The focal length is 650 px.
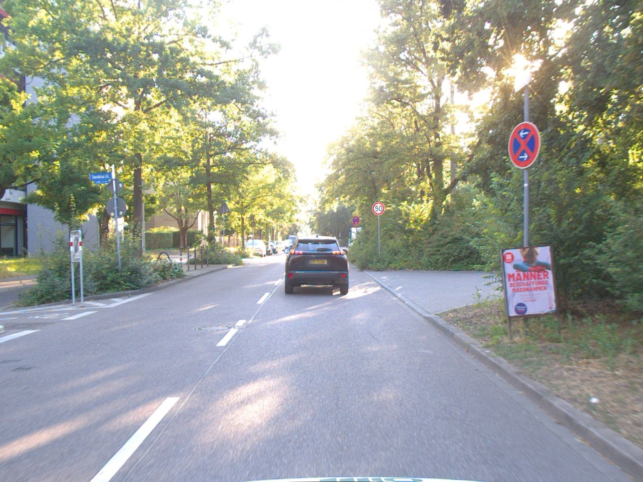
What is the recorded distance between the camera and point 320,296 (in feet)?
56.5

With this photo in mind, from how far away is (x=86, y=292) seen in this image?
57.7 feet

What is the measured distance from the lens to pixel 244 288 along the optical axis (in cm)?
2004

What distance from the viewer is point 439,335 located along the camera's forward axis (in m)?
10.5

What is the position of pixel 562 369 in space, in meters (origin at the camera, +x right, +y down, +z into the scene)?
(2.56, 1.30, 6.81)

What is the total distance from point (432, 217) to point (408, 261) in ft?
8.53

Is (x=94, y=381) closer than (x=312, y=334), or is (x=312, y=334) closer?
(x=94, y=381)

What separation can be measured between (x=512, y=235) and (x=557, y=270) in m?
1.06

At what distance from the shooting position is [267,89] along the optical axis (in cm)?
2261

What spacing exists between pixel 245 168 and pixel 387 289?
70.6ft

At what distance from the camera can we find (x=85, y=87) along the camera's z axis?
71.8ft

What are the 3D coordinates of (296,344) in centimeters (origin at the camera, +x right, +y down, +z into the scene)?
(-37, 146, 967)

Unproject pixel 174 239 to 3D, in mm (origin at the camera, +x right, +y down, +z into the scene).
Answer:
(-17415, -98, 77540)

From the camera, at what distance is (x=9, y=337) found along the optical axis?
438 inches

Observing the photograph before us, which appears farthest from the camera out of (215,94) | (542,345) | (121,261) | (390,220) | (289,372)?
(390,220)

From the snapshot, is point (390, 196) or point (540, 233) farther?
point (390, 196)

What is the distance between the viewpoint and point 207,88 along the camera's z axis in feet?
68.6

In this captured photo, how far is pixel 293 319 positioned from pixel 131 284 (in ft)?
27.3

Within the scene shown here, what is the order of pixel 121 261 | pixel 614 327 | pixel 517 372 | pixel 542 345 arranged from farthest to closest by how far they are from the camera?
pixel 121 261 > pixel 614 327 > pixel 542 345 > pixel 517 372

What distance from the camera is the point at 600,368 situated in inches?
263

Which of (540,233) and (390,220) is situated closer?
(540,233)

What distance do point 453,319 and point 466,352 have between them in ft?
8.89

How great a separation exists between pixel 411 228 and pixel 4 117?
17.8m
